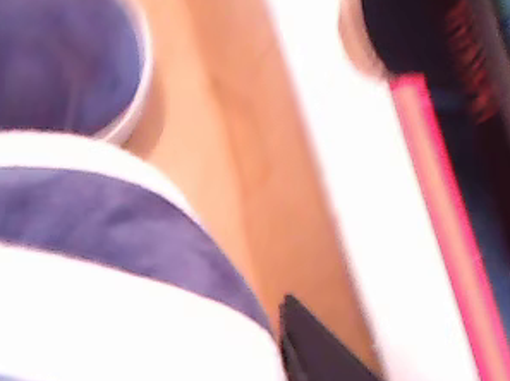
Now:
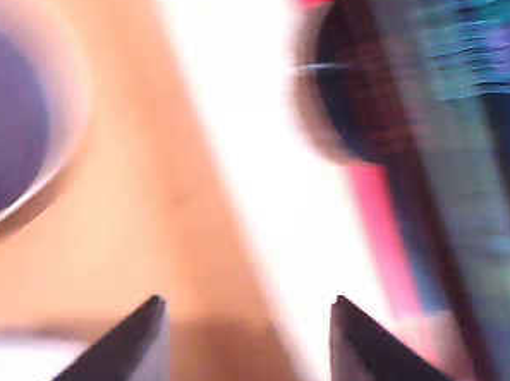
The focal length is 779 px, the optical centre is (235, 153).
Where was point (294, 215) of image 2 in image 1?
[352, 176]
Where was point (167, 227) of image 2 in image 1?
[235, 227]
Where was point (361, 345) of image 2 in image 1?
on the gripper
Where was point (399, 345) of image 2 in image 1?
on the gripper
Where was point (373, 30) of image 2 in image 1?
out of view
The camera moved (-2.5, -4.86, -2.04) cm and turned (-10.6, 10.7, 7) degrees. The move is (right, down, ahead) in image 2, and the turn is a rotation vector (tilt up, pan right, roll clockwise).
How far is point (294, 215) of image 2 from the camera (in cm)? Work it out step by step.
Match in image 1: (352, 176)
Lens distortion: small
Corrected for the turn = (352, 176) rotated by (10.6, -10.7, -7) degrees = (199, 26)
Parallax in y = 26 - 215 = -189 px
Pixels from centre = 26 - 153 = -127 px
Depth = (focal length * move down - pixels from centre * move ahead) / parallax = (779 * (-4.86) - (-127) * (-2.04)) / (-189) = (-3785.94 - 259.08) / (-189) = -4045.02 / (-189) = 21.4 cm
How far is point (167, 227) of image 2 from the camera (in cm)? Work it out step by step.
Match in image 1: (235, 227)
Lens distortion: small
Corrected for the turn = (235, 227) rotated by (10.6, -10.7, -7) degrees = (88, 91)
Parallax in y = 91 - 227 = -136 px
Pixels from centre = 91 - 153 = -62 px
Depth = (focal length * move down - pixels from centre * move ahead) / parallax = (779 * (-4.86) - (-62) * (-2.04)) / (-136) = (-3785.94 - 126.48) / (-136) = -3912.42 / (-136) = 28.8 cm
